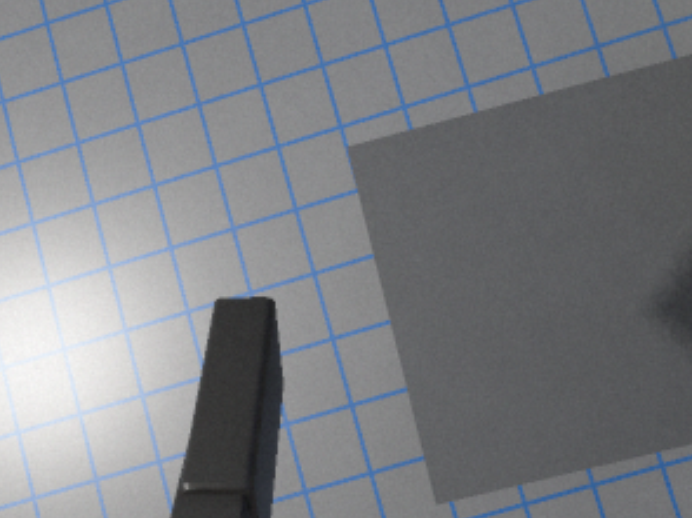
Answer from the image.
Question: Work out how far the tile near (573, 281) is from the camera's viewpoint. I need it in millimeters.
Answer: The camera is 232 millimeters from the tile near (573, 281).

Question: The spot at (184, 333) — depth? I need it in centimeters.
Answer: It's 24.7 centimeters away.

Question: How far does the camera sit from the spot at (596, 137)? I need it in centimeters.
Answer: 23.2 centimeters.

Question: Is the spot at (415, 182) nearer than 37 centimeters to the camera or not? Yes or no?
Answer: yes

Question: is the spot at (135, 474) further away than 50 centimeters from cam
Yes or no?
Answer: no

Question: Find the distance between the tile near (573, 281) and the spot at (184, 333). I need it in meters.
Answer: roughly 0.096 meters

